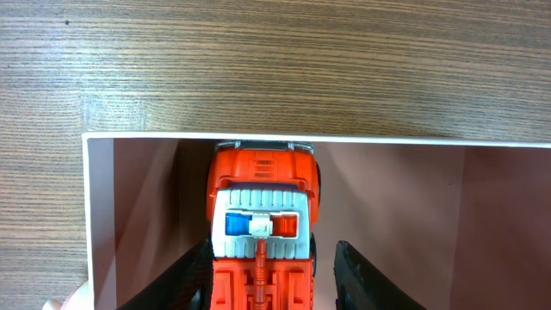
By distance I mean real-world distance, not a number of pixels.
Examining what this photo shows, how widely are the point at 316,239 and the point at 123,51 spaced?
172 mm

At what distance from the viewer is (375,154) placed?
182 millimetres

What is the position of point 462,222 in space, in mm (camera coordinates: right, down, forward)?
(125, 45, 186)

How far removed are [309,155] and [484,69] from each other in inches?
5.55

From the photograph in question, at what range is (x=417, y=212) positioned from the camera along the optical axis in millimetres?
185

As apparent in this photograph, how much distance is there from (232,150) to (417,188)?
0.128 meters

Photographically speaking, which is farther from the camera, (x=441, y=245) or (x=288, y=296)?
(x=441, y=245)

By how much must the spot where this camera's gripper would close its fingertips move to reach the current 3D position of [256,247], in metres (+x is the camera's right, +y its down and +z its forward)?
(-0.007, 0.003, 0.015)

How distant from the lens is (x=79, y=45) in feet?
0.563

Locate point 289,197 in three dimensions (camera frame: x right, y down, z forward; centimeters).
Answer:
(0.5, 1.7, 11.2)

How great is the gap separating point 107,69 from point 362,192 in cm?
18.1

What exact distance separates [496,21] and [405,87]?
72 mm

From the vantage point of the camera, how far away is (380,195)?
184mm

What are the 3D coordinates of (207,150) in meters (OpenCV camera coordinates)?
(-0.044, -0.004, 0.179)

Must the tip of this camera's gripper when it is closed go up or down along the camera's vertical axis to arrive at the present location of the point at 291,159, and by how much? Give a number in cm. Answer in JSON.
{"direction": "up", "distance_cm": 3.2}

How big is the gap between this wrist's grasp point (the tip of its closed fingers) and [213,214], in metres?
0.032

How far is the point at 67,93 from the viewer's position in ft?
0.571

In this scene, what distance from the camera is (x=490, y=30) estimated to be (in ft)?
0.583

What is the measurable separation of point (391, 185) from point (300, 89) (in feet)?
0.283

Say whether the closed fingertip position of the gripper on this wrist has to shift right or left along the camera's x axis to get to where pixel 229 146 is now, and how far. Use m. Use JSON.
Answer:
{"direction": "left", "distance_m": 0.022}

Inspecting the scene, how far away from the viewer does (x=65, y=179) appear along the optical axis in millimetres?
179

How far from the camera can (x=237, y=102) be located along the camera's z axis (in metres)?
0.178

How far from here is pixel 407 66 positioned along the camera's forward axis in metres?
0.178

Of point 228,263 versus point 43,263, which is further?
point 43,263

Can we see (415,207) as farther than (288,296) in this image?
Yes
